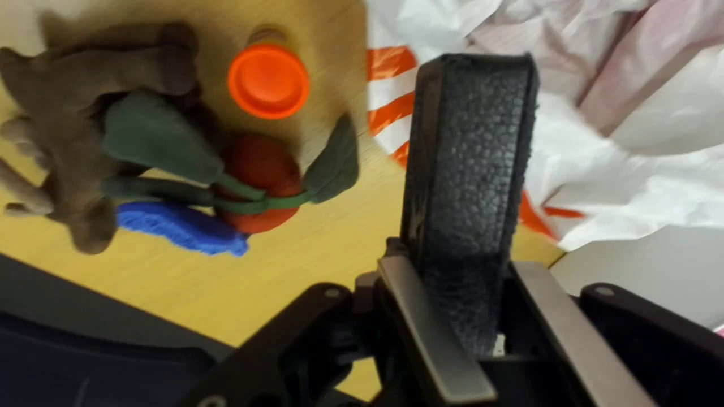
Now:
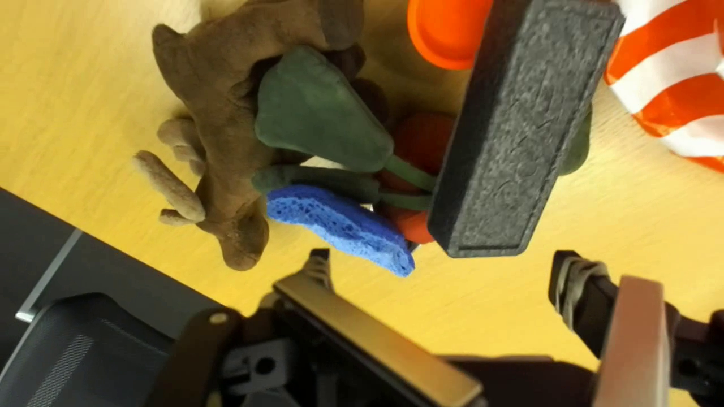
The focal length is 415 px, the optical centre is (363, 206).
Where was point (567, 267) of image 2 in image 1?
moved
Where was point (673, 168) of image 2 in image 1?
hidden
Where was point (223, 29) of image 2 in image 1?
[71, 70]
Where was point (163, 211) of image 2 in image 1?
[9, 205]
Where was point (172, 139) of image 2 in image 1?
[15, 137]
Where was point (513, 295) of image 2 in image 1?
[336, 267]
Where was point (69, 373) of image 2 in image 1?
out of view
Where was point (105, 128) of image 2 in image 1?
out of view
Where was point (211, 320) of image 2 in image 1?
on the gripper
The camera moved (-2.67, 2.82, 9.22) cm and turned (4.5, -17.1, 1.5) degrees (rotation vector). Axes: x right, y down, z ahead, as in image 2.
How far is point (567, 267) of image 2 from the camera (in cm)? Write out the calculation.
Same point in image 1: it moved, so can't triangulate
Depth by eye ≈ 15.0 cm
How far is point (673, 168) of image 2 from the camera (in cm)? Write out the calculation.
Same point in image 1: hidden, so can't triangulate
Depth by eye ≈ 29.8 cm
